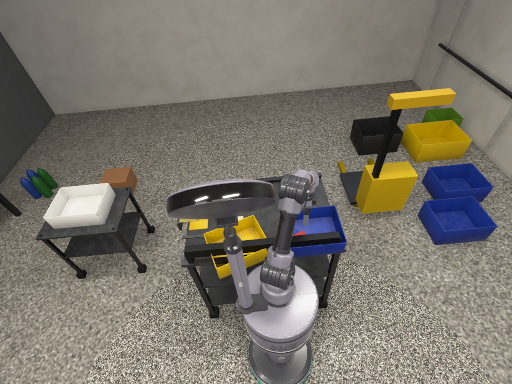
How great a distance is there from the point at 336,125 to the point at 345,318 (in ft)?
8.676

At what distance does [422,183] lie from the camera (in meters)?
3.099

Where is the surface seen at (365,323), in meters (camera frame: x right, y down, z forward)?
(0.841, 1.010, 2.161)

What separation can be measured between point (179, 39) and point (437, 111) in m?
3.684

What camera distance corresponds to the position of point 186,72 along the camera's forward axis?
4.358m

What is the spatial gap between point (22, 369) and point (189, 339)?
1.252 metres

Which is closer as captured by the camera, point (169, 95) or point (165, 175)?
point (165, 175)

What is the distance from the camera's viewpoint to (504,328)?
81.56 inches

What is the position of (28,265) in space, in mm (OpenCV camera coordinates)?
(-2206, 713, 2727)

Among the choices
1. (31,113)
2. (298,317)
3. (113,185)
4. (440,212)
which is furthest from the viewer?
(31,113)

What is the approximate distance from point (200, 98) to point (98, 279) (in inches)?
126.21

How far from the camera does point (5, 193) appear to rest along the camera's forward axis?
346.1cm

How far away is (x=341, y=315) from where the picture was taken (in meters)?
2.213

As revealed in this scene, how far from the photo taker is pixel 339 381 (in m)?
1.920

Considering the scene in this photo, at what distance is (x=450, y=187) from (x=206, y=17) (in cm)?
370.6

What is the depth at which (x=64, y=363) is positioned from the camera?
83.24 inches

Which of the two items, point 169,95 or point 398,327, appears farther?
point 169,95

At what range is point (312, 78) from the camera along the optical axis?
4.561m

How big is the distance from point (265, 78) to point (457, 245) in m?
3.457

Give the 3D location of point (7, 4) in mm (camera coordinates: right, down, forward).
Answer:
(-3168, -2391, 3587)

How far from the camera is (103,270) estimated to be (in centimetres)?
263.3

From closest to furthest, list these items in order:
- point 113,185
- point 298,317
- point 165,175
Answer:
point 298,317
point 113,185
point 165,175

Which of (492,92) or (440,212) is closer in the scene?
(440,212)
